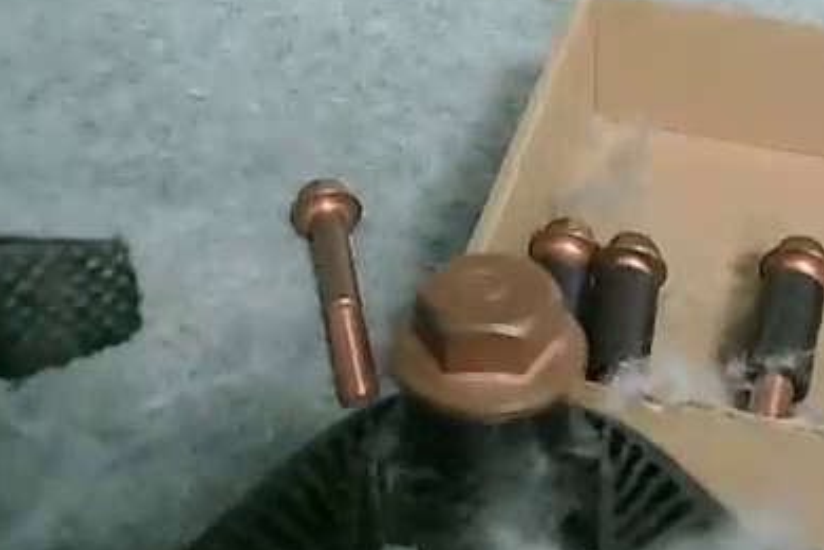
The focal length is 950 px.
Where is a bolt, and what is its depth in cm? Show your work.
Location: (487, 337)
Endpoints: (489, 254), (489, 419)
Apparent size = 419 - 254 = 165 px
Physical size ~ 2.0 cm
Depth = focal length * physical size / apparent size = 950 * 2.0 / 165 = 11.5 cm
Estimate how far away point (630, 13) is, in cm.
31.2
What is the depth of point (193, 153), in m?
0.322
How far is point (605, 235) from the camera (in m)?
0.299
